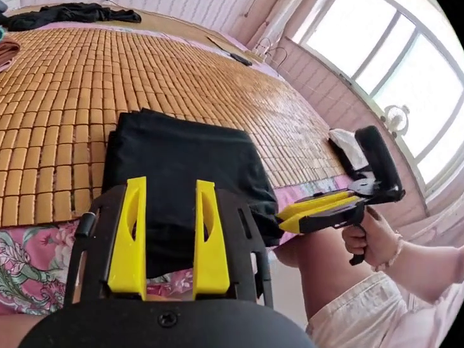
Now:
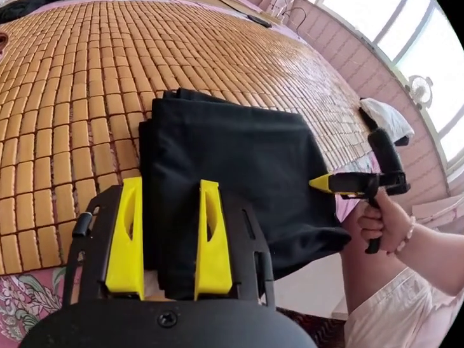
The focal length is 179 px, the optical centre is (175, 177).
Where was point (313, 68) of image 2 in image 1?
[284, 102]
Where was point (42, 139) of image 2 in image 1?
[36, 133]
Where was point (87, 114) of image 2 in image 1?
[74, 120]
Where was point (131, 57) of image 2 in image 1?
[116, 83]
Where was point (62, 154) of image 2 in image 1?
[50, 146]
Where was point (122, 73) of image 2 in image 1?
[106, 94]
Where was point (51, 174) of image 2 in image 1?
[39, 159]
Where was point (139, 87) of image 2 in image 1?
[117, 106]
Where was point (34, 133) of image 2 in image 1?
[31, 129]
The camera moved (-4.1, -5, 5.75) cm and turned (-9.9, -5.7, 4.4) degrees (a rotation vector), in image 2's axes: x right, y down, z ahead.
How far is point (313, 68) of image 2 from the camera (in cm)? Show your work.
Same point in image 1: (284, 102)
Lens distortion: too large to triangulate
Estimated depth ~ 61.0 cm
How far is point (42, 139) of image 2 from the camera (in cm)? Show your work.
Same point in image 1: (36, 133)
Lens distortion: too large to triangulate
Estimated depth ~ 19.6 cm
